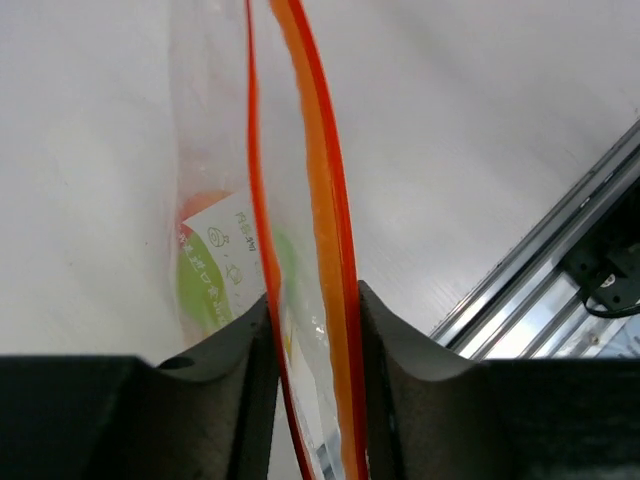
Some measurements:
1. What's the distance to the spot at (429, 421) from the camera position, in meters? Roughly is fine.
Roughly 0.05 m.
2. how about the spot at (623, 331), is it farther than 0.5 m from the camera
No.
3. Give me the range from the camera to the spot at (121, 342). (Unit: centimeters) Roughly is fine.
Roughly 34 cm.
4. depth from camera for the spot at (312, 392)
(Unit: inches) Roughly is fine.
Roughly 13 in.
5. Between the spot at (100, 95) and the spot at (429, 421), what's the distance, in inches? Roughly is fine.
Roughly 17 in.
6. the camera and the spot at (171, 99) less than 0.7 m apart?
Yes.
